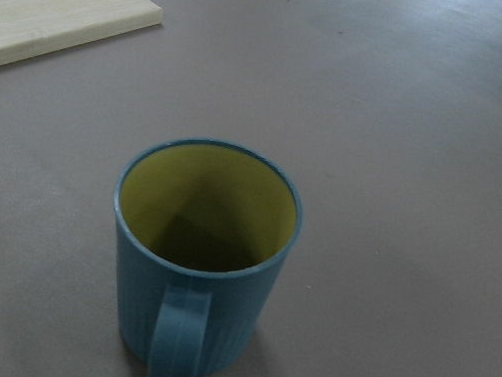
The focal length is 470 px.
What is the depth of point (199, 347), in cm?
16.7
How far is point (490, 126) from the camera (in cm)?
46.6
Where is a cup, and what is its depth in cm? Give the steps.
Position in the image: (209, 212)
Edges: (139, 357), (237, 145)
Size in pixels = √((237 - 139)² + (357 - 145)²) = 234 px
Real size ≈ 11.7 cm
Distance from the camera = focal length × real size / size in pixels = 470 × 11.7 / 234 = 23.5 cm
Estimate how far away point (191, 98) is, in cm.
42.5
